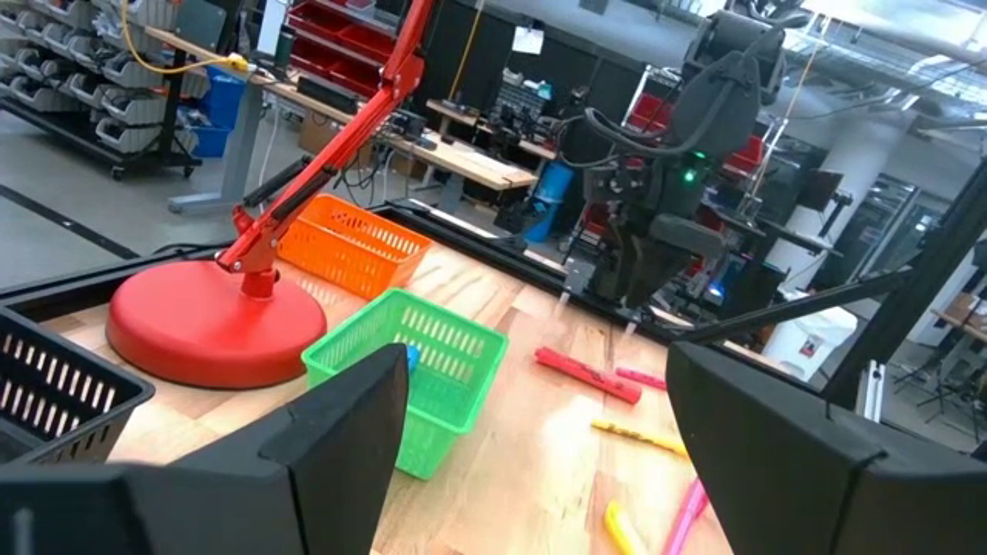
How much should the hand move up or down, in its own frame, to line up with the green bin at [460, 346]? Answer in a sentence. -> For the arm to point straight at the green bin at [460, 346], its up/down shift in the gripper's own frame is 147 mm down.
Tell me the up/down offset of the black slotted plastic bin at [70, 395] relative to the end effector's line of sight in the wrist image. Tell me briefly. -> 83 mm down in the tool frame.
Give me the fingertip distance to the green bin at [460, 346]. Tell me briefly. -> Estimated at 334 mm.
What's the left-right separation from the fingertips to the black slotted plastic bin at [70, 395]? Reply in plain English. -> For the black slotted plastic bin at [70, 395]: 226 mm to the left.
